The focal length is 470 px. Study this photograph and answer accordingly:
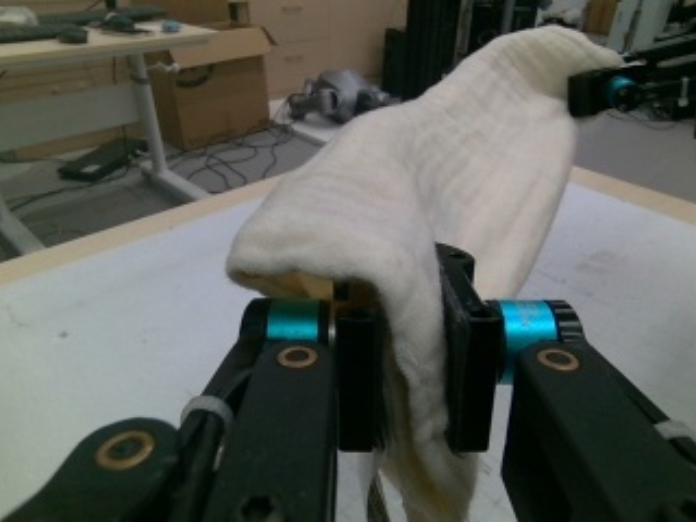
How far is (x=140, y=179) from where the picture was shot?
206.9 centimetres

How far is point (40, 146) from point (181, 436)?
2.66 metres

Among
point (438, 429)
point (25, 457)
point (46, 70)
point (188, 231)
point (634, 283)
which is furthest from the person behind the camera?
point (46, 70)

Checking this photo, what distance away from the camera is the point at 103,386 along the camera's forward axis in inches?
11.38

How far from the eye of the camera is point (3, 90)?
2027mm

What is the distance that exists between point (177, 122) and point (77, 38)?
100.1cm

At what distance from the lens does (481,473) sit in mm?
242

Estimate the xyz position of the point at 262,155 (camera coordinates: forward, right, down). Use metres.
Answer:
(2.327, -0.422, -0.519)

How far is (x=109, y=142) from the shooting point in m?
2.28

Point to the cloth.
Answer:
[436,205]

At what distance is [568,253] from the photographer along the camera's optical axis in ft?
1.37

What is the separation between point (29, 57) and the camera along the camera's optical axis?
116.4 centimetres

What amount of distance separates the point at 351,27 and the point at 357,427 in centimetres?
339.2

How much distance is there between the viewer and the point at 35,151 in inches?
87.87

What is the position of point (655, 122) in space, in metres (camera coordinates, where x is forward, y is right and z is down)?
(2.873, 1.900, -0.853)

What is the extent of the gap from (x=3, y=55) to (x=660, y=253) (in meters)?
1.40

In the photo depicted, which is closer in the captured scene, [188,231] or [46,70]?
[188,231]

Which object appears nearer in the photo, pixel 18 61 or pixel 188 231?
pixel 188 231
